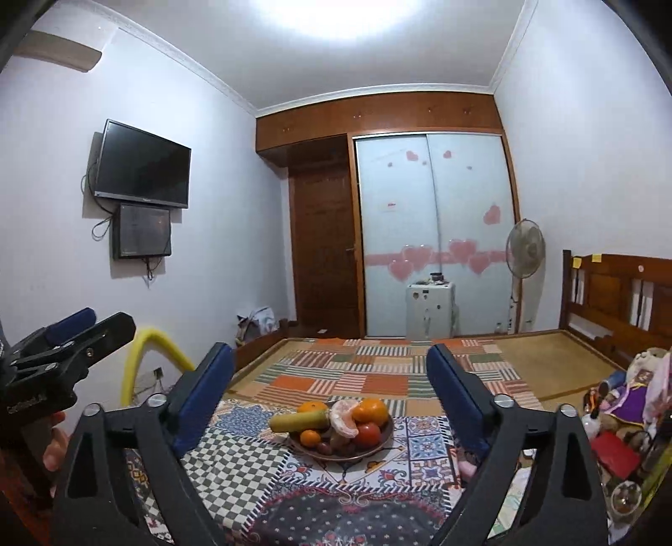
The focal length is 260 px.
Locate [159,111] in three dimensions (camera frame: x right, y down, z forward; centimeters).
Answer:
(-113.2, -112.5, 119.1)

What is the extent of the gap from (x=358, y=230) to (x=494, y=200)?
1306 millimetres

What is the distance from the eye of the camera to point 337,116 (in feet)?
7.263

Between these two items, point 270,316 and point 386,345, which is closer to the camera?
point 386,345

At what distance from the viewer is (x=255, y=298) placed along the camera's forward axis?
2489 millimetres

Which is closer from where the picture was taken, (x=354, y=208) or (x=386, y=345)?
(x=386, y=345)

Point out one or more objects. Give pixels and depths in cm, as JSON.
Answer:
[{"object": "peeled citrus", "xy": [342, 418], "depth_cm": 39.2}, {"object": "yellow-green banana", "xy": [299, 420], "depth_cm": 40.3}, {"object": "brown plate", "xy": [384, 439], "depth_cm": 37.6}]

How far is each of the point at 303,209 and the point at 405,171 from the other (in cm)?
137.5

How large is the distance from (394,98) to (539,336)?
236.9 centimetres

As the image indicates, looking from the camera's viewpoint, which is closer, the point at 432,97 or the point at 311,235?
the point at 432,97

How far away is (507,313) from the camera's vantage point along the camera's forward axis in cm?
194.9

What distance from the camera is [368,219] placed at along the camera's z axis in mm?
2301

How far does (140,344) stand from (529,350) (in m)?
2.096

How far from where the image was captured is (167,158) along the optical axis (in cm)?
126.7

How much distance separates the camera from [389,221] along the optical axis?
2.247 metres

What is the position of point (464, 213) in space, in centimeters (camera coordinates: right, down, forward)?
(120.4, -58.0, 202.0)

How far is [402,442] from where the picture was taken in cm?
38.9

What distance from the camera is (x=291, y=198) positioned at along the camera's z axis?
10.193 ft
